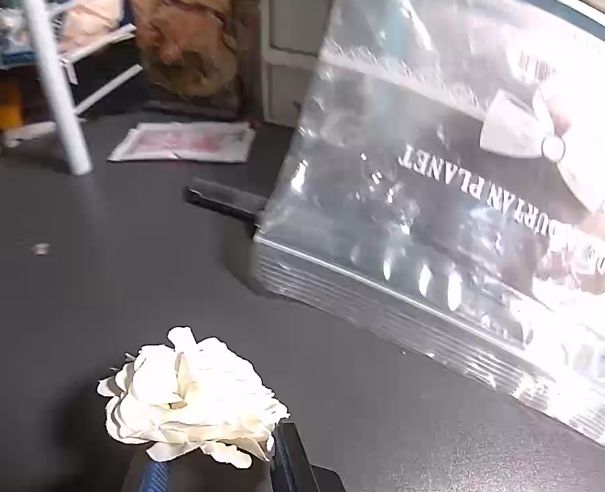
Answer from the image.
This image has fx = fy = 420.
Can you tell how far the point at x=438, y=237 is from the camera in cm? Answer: 16.6 centimetres
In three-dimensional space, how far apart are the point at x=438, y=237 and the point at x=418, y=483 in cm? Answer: 9.4 centimetres
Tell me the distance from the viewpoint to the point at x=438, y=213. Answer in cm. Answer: 16.6 centimetres
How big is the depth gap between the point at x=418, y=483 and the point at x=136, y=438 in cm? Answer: 3.0 centimetres
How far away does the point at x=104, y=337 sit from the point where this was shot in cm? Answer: 15.0 centimetres
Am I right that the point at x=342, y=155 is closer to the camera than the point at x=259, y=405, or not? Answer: No
